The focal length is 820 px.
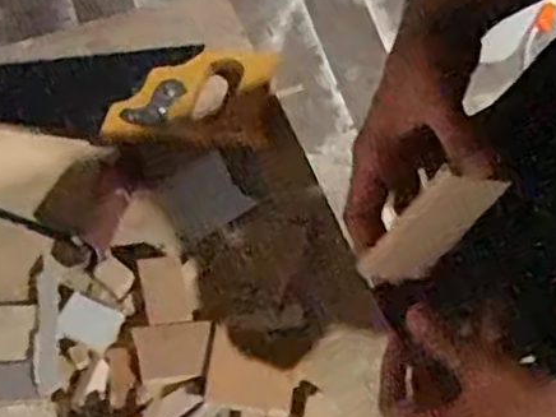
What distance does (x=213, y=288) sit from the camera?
0.65 meters

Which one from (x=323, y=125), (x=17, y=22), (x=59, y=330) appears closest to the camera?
(x=59, y=330)

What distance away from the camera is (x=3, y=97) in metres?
0.72

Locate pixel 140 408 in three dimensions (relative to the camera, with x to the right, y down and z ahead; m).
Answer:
(-0.102, 0.150, 0.604)

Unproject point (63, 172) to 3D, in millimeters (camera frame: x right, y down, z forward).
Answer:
(-184, -31, 688)

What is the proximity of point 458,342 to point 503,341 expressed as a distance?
2.5 cm

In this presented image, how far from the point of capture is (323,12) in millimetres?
1719

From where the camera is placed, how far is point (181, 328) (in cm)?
62.5

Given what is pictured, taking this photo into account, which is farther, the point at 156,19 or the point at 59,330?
the point at 156,19

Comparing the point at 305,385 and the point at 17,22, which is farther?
the point at 17,22

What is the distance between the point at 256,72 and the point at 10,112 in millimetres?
222

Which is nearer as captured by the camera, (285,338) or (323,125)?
(285,338)

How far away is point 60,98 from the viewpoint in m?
0.72

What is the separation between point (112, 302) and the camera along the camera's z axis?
64.0 cm

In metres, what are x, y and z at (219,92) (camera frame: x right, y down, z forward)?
(-0.051, -0.102, 0.715)

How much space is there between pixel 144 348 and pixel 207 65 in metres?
0.26

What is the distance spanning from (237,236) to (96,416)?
0.588 feet

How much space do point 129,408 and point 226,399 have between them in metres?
0.07

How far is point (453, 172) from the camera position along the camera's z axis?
0.46 metres

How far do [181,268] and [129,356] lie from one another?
0.08m

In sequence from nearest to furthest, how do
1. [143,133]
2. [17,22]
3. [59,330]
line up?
[59,330], [143,133], [17,22]

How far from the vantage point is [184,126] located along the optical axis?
0.70m

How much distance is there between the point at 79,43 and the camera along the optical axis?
2.466 ft
